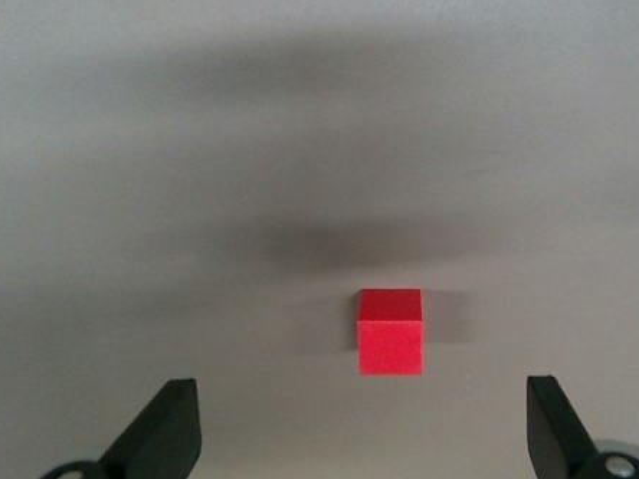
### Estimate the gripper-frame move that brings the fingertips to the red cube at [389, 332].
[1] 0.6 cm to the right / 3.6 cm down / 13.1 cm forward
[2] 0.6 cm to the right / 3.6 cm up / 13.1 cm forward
1

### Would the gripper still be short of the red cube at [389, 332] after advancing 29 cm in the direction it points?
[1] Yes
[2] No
2

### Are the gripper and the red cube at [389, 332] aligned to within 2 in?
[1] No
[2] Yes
2

